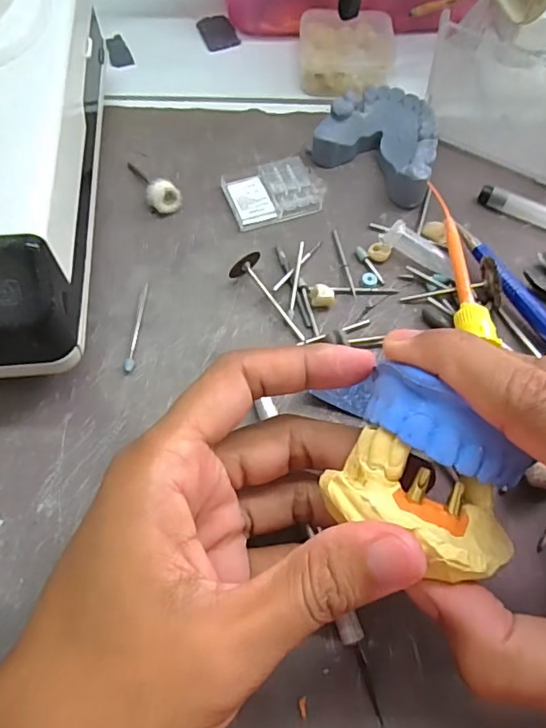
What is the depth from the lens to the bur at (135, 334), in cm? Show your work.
Edge pixels: (147, 284), (126, 374)
True size across the view ~ 4.1 cm
Apparent size = sqrt((147 - 126)**2 + (374 - 284)**2) = 92 px
Focal length ~ 540 px
Depth = focal length * true size / apparent size = 540 * 4.1 / 92 = 24.1 cm
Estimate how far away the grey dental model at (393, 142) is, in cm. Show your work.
Edge pixels: (313, 132), (427, 190)
True size across the view ~ 6.7 cm
Apparent size = sqrt((427 - 313)**2 + (190 - 132)**2) = 128 px
Depth = focal length * true size / apparent size = 540 * 6.7 / 128 = 28.3 cm
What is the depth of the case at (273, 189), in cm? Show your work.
Edge pixels: (229, 206), (321, 179)
True size across the view ~ 5.0 cm
Apparent size = sqrt((321 - 229)**2 + (206 - 179)**2) = 96 px
Depth = focal length * true size / apparent size = 540 * 5.0 / 96 = 28.1 cm
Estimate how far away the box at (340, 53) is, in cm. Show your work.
Edge pixels: (297, 53), (395, 53)
True size across the view ~ 5.8 cm
Apparent size = 395 - 297 = 98 px
Depth = focal length * true size / apparent size = 540 * 5.8 / 98 = 32.0 cm
